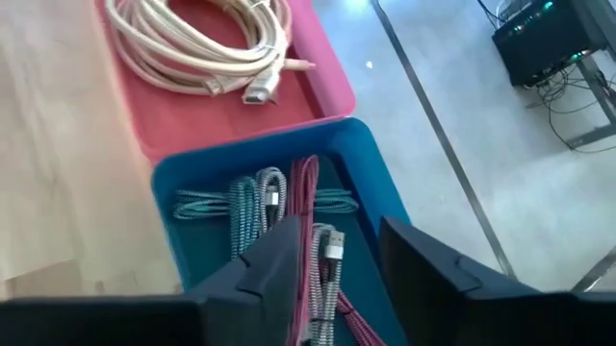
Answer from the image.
Which side of the blue bin at (202, 169) would you tap to send it away from the middle of the picture, right or left? Answer in JSON. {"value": "right"}
Does a rightward nudge carry the blue bin at (202, 169) toward the centre or away from the centre of the image? Answer in JSON. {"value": "toward the centre"}
